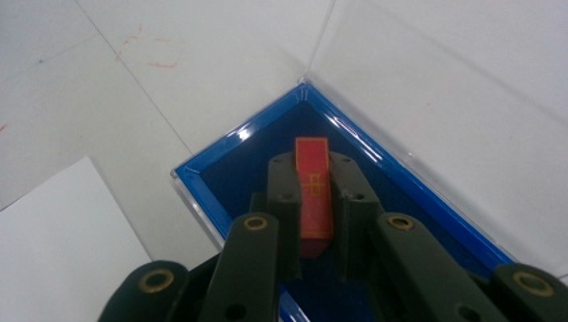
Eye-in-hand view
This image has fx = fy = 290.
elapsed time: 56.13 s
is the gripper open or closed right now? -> it's closed around a small red object.
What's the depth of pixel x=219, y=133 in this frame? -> Pixel x=219, y=133 appears at a camera distance of 164 millimeters.
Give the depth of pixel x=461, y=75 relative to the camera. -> Relative to the camera, pixel x=461, y=75 sits at a depth of 177 millimeters.
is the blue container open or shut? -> it's open, with the gripper reaching over its inside.
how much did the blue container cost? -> i can't tell its price from the photo.
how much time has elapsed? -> 56.13 s have elapsed.
